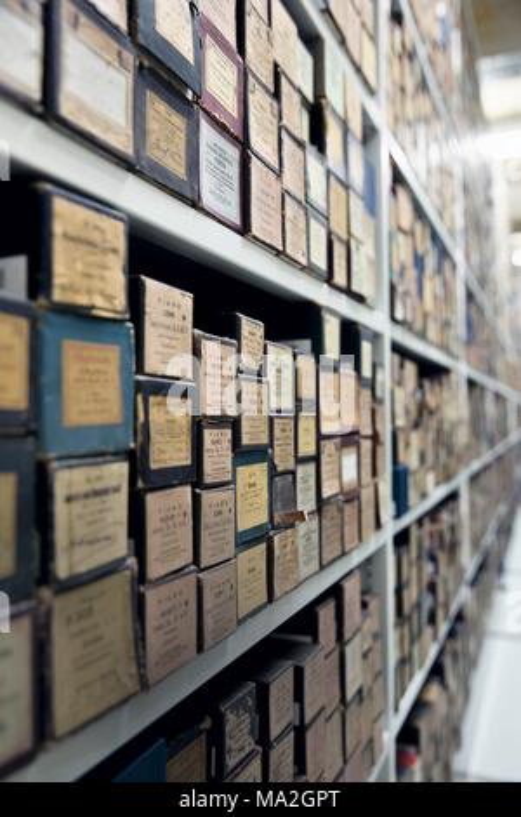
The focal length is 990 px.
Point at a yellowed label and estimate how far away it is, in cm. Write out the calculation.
Position in the image: (92, 650)
Opposite edges: (72, 730), (110, 576)
Apparent size = √((110 − 72)² + (730 − 576)²) = 159 px
Physical size ≈ 7.6 cm
Distance from the camera = focal length × physical size ÷ apparent size = 990 × 7.6 ÷ 159 = 47.3 cm
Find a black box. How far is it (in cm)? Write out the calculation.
Position in the image: (165, 136)
Opposite edges: (148, 70), (190, 200)
Apparent size = √((190 − 148)² + (200 − 70)²) = 137 px
Physical size ≈ 7.6 cm
Distance from the camera = focal length × physical size ÷ apparent size = 990 × 7.6 ÷ 137 = 54.9 cm
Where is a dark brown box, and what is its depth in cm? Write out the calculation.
Position in the image: (221, 79)
Opposite edges: (207, 18), (240, 139)
Apparent size = √((240 − 207)² + (139 − 18)²) = 125 px
Physical size ≈ 7.9 cm
Distance from the camera = focal length × physical size ÷ apparent size = 990 × 7.9 ÷ 125 = 62.6 cm
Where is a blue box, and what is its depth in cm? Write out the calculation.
Position in the image: (84, 386)
Opposite edges: (84, 318), (85, 452)
Apparent size = √((85 − 84)² + (452 − 318)²) = 134 px
Physical size ≈ 6.4 cm
Distance from the camera = focal length × physical size ÷ apparent size = 990 × 6.4 ÷ 134 = 47.3 cm
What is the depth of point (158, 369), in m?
0.532
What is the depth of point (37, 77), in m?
0.444
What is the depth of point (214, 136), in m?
0.606
